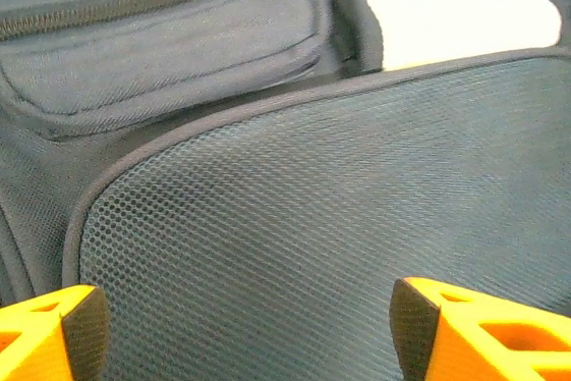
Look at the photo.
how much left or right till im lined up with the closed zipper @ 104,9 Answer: Left: 0.048 m
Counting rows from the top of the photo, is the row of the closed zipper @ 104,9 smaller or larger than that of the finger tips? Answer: Smaller
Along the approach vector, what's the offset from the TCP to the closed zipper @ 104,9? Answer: Approx. 0.073 m
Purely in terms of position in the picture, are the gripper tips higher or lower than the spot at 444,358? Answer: Higher
